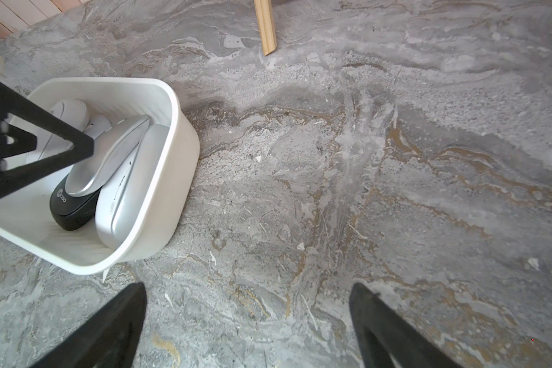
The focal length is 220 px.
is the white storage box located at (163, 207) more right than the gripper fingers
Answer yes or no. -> no
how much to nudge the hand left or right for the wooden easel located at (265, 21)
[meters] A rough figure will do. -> 0.02 m right
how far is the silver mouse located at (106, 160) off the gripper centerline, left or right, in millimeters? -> 138 mm left
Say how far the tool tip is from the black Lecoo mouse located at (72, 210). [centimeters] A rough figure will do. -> 24 cm
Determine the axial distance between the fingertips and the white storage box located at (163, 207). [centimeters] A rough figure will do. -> 9 cm
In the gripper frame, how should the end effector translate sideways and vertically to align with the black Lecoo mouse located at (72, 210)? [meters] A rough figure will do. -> 0.19 m left, 0.05 m down
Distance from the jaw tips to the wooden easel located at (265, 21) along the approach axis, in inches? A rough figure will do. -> 8 in
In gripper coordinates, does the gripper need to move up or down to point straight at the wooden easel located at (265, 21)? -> up
